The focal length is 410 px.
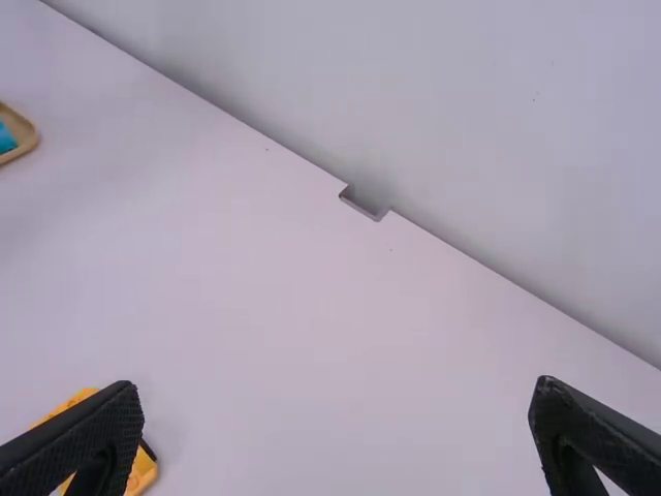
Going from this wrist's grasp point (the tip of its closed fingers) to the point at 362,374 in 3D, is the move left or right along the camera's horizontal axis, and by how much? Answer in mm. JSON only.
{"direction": "right", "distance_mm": 29}

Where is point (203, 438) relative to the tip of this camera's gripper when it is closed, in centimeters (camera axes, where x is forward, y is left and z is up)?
(24.5, 10.9, -12.2)

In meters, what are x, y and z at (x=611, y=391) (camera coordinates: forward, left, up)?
(0.425, -0.297, -0.147)

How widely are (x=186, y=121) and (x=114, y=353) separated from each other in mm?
345

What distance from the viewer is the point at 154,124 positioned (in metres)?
0.56

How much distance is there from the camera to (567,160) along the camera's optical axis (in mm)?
386

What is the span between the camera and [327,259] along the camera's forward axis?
46.9cm

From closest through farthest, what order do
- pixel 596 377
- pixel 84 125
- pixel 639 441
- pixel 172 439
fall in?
pixel 639 441, pixel 172 439, pixel 596 377, pixel 84 125

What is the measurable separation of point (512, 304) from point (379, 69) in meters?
0.31

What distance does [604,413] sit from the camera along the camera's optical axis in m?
0.07

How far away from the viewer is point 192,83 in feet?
2.10

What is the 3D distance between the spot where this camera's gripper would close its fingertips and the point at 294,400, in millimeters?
295

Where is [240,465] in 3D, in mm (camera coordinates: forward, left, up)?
(332, 76, -176)

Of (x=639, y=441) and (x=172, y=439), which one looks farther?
(x=172, y=439)

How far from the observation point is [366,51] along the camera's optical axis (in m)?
0.44

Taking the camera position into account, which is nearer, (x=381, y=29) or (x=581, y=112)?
(x=581, y=112)

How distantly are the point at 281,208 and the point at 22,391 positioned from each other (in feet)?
1.02

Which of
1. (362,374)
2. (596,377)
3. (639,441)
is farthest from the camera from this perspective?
(596,377)

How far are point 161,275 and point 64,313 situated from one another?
0.307ft

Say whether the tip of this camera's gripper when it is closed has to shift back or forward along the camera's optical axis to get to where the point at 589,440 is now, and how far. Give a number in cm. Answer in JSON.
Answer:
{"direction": "back", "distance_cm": 2.2}

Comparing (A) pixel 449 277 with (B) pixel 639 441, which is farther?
(A) pixel 449 277

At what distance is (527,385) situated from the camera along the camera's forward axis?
0.41 meters

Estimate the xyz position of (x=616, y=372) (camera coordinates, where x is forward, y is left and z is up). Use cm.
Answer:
(43.8, -31.1, -13.1)

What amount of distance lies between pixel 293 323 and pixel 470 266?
231 mm

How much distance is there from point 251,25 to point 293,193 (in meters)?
0.22

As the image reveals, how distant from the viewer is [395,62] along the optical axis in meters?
0.43

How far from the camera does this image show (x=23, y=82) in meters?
0.57
